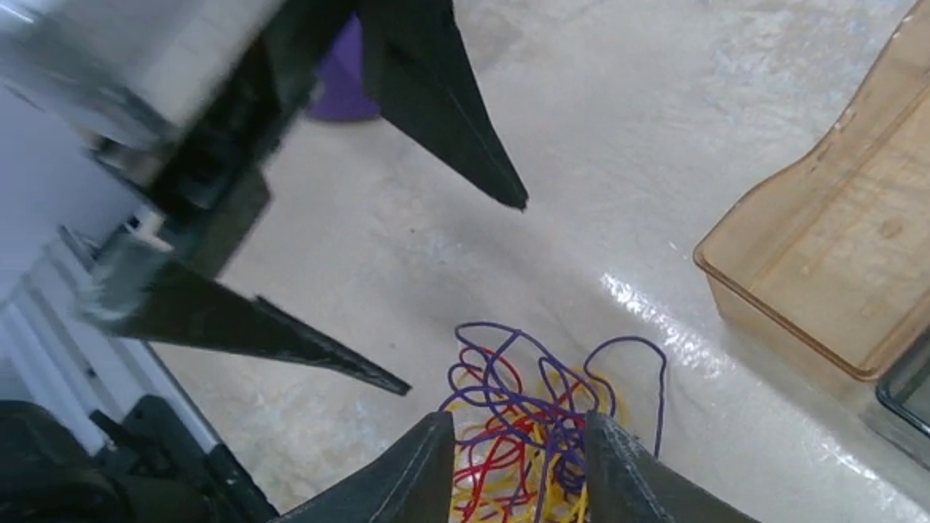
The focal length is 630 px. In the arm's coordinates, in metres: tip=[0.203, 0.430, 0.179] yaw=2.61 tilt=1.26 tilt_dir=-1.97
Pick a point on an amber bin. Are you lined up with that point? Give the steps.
Amber bin: pixel (846, 253)
Going straight down, the gripper lands at: (647, 501)
Gap right in the image ≈ 0.100 m
Gap up in the image ≈ 0.106 m
Image right, in the arm's axes = (cos(yaw), sin(yaw)) = (cos(2.61), sin(2.61)) = (-0.862, 0.507)
Image up, in the arm's axes = (-sin(yaw), cos(yaw)) = (-0.507, -0.862)
Move = gap right × image right + gap up × image up = 0.100 × (-0.862, 0.507) + 0.106 × (-0.507, -0.862) = (-0.140, -0.041) m
Goal = tip + move = (0.203, 0.430) + (-0.140, -0.041) = (0.063, 0.389) m
Length of the move = √((-0.140)² + (-0.041)²) = 0.146 m
Lined up (within 0.02 m)? 0.146 ≥ 0.02, so no
